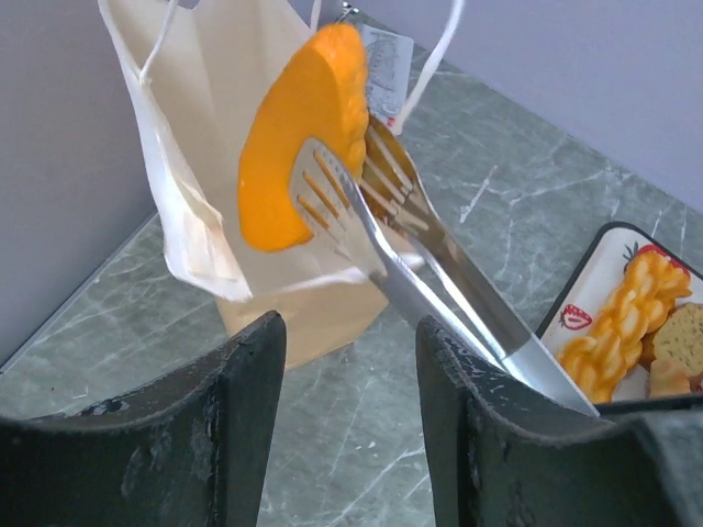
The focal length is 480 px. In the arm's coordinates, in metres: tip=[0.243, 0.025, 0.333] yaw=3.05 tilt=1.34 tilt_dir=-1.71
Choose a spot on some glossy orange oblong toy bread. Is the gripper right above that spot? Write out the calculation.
Glossy orange oblong toy bread: pixel (313, 107)
Where the gripper would land: (287, 432)
Error right in the image ≈ -0.016 m (as if seen from straight overhead; perspective puts the point's pixel right of the landing spot)
Error up in the image ≈ 0.117 m
Image right, in the arm's axes = (cos(yaw), sin(yaw)) = (cos(3.05), sin(3.05)) = (-0.996, 0.091)
Image up, in the arm's axes = (-sin(yaw), cos(yaw)) = (-0.091, -0.996)
Move = error right × image right + error up × image up = -0.016 × (-0.996, 0.091) + 0.117 × (-0.091, -0.996) = (0.005, -0.118) m
Goal = tip + move = (0.243, 0.025) + (0.005, -0.118) = (0.248, -0.093) m
Length of the move = √(0.005² + (-0.118)²) = 0.118 m
Lined up (within 0.02 m)? 0.118 ≥ 0.02, so no
